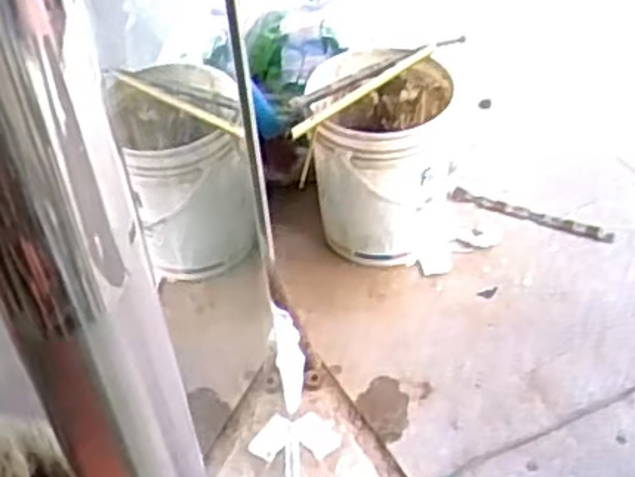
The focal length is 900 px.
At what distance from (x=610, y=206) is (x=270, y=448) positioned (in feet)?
3.050

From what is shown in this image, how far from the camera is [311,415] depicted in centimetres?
168.3

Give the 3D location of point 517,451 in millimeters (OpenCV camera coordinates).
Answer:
(354, 376, 1597)

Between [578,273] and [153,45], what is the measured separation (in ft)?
4.046

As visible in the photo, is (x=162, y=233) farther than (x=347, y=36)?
No

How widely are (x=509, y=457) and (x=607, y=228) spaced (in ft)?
2.001

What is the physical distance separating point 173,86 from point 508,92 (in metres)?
0.872

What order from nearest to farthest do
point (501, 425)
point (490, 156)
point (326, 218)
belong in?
point (501, 425) < point (326, 218) < point (490, 156)

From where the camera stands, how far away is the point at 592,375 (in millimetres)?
1677

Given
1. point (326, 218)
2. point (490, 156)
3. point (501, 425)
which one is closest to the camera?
point (501, 425)

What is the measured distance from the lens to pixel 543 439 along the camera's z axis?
1.607m

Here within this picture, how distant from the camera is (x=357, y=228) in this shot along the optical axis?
1857 millimetres

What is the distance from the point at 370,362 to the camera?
1778 mm

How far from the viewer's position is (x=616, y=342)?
1.711m

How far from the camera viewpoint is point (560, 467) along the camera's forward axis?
1556 mm

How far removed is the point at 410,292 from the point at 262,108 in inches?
19.92

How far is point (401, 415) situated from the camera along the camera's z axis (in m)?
1.670

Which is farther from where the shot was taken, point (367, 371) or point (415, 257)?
point (415, 257)

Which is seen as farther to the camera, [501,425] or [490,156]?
[490,156]

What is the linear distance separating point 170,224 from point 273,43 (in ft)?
1.874

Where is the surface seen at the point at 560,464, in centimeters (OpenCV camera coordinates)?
(42.0, 39.1, 156.1)

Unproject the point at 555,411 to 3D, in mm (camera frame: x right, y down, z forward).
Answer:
(436, 315, 1651)

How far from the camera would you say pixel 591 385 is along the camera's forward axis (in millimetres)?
1668
